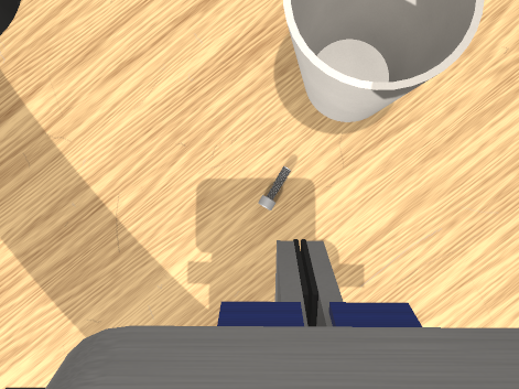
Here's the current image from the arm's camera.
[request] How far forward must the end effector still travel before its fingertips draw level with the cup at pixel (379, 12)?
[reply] 13.9 cm
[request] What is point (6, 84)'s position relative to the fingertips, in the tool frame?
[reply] 17.6 cm left, then 3.8 cm up, then 17.5 cm forward
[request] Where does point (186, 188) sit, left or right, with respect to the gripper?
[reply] left
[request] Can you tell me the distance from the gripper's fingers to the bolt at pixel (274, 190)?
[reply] 13.1 cm
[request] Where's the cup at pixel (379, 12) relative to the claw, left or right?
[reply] right
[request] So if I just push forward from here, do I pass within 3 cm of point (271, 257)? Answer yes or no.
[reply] no
